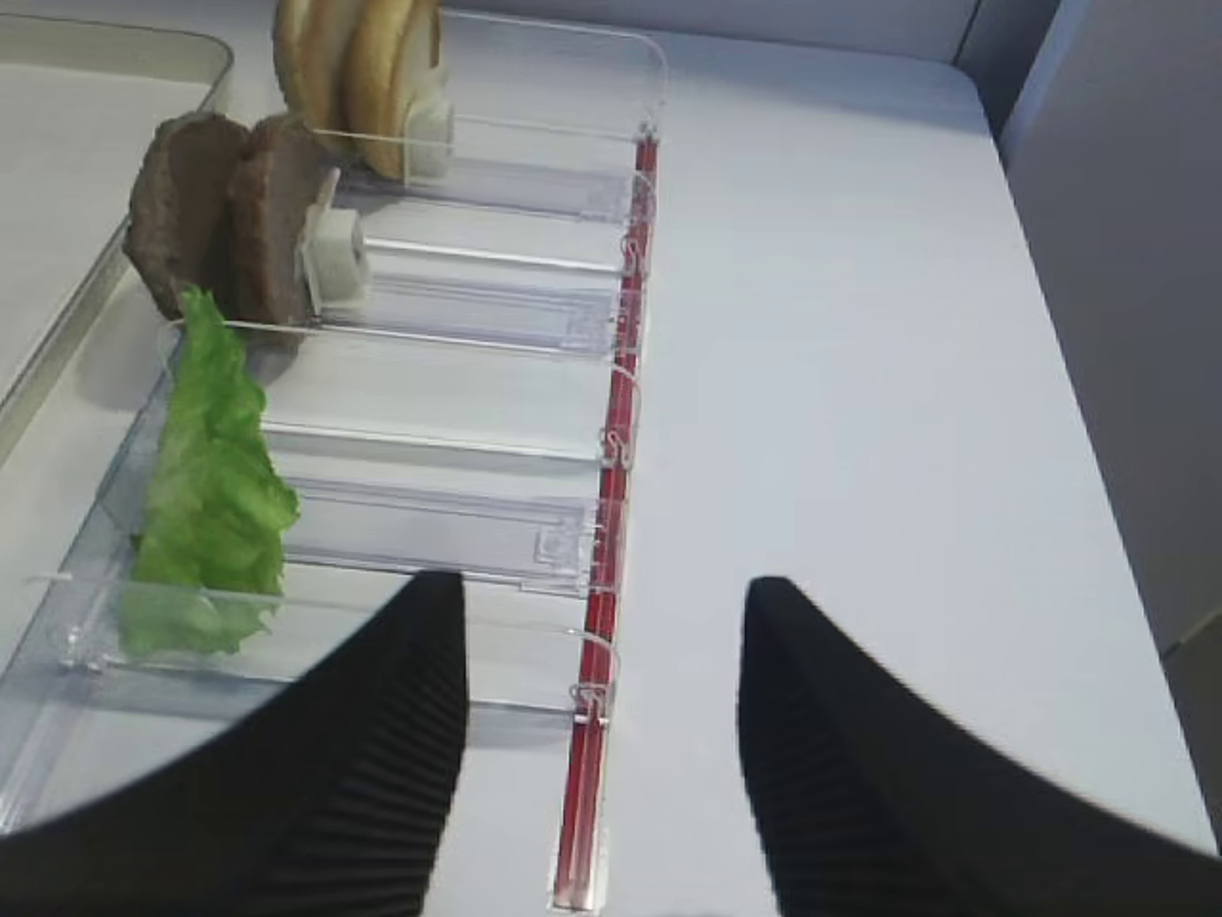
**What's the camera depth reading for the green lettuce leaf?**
~0.270 metres.

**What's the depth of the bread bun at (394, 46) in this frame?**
~0.403 metres.

